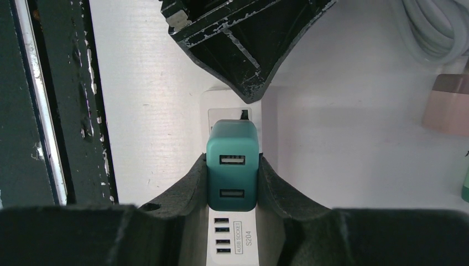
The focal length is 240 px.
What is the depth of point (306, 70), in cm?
20.2
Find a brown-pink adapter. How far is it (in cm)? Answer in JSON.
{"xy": [447, 111], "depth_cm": 18.1}
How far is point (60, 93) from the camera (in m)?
0.218
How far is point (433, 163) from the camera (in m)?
0.214
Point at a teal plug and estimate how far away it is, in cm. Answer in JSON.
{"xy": [233, 142], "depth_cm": 11.1}
